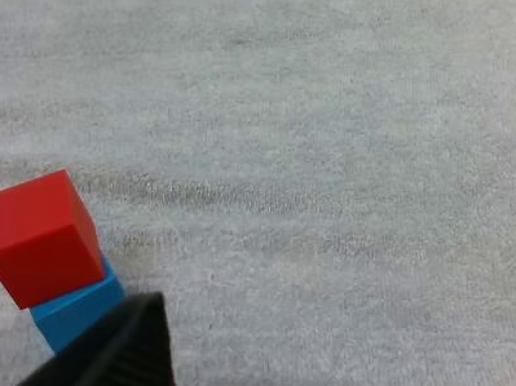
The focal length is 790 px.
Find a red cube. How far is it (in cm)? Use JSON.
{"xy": [40, 245], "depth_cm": 34.5}
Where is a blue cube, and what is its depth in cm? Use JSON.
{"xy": [66, 316], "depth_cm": 36.7}
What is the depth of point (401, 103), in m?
0.480
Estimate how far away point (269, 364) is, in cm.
36.2
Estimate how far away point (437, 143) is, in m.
0.453
